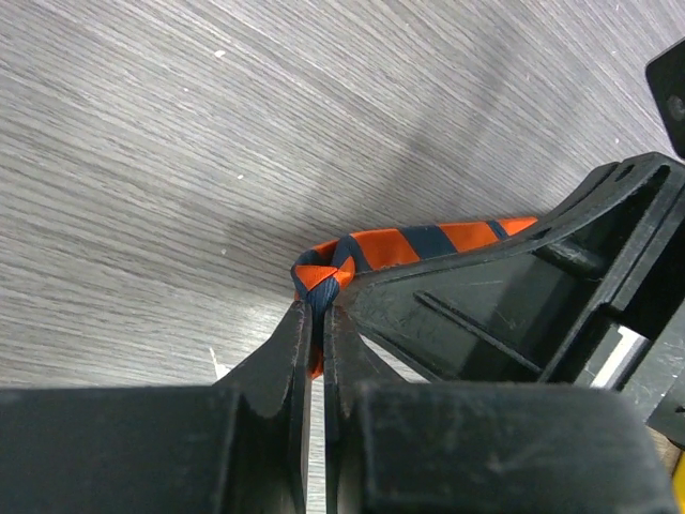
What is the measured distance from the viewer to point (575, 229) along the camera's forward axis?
0.148 meters

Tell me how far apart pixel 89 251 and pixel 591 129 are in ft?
0.935

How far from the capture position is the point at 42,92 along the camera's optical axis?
142 mm

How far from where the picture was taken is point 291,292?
20.2 cm

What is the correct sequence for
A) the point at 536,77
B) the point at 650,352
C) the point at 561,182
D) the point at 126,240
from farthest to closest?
the point at 561,182, the point at 536,77, the point at 126,240, the point at 650,352

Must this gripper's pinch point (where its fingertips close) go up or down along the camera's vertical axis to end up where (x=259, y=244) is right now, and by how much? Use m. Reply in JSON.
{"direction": "up", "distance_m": 0.024}

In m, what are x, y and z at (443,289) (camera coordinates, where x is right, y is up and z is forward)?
(0.036, -0.012, 0.166)

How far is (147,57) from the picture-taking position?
0.156 m

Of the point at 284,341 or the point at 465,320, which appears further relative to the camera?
the point at 465,320

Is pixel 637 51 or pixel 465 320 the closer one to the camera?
pixel 465 320

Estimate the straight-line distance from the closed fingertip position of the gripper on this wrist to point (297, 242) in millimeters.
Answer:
57

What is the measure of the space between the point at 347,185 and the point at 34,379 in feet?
0.465

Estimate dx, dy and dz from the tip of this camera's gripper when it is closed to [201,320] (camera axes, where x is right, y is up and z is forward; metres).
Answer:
(-0.048, -0.007, 0.034)

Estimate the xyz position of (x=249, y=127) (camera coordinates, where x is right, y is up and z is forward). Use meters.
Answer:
(-0.036, 0.050, 0.179)

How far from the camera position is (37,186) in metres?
0.146

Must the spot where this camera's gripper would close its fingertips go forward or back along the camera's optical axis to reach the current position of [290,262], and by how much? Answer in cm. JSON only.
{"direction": "forward", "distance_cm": 5.0}

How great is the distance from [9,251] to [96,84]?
0.062m

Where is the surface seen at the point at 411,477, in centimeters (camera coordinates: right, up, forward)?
(0.5, -1.4, 3.0)

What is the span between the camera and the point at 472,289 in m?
0.164

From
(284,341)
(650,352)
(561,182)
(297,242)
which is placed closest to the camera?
(284,341)

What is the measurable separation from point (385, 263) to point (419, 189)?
5.0 centimetres

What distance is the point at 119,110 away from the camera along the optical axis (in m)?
0.154

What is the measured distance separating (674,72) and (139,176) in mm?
191

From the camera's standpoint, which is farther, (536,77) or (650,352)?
(536,77)

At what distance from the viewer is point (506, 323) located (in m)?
0.162

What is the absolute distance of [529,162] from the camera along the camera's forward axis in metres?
0.265
